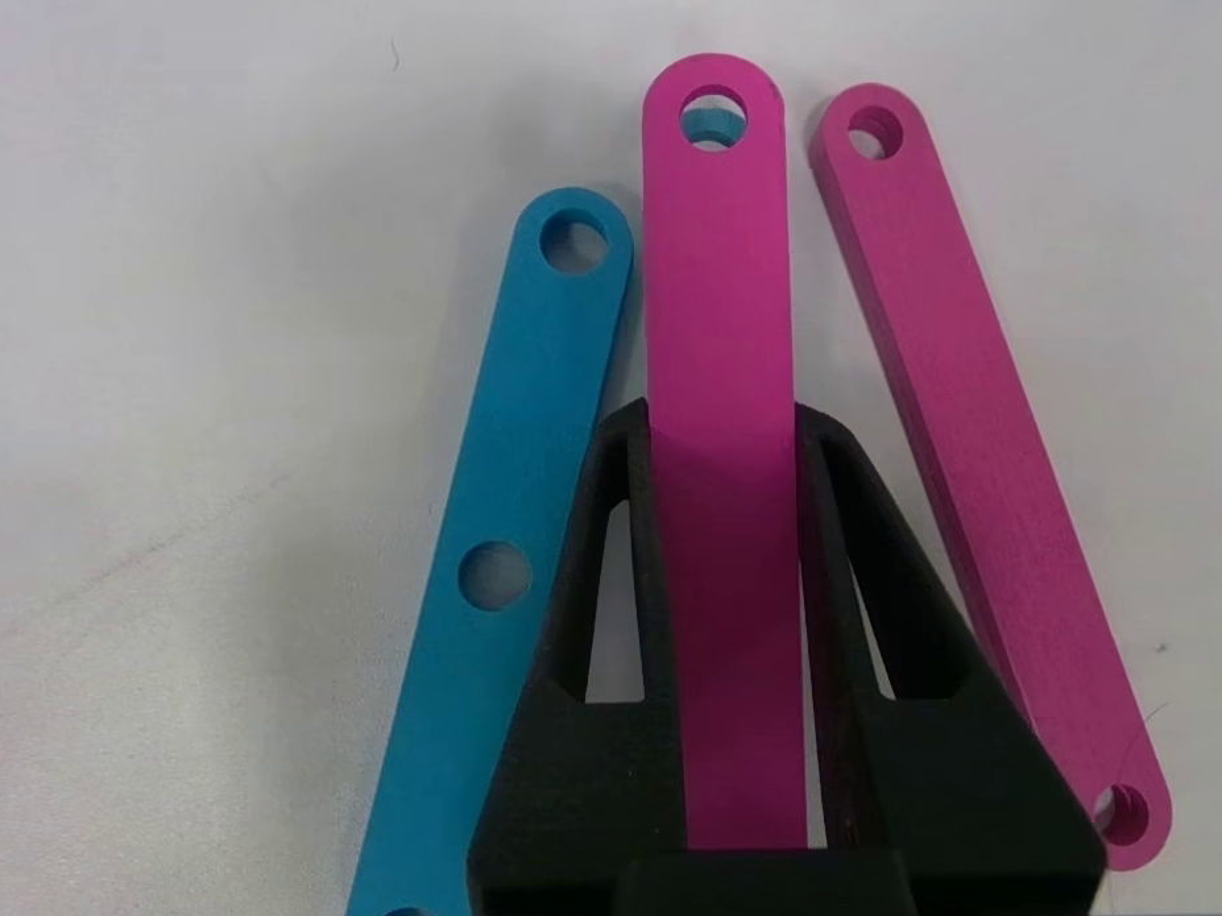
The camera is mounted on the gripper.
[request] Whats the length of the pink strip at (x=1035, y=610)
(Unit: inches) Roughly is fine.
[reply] 5 inches
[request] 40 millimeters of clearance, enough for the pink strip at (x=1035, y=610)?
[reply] Yes
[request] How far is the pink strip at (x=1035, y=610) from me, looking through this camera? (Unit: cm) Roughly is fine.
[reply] 13 centimeters
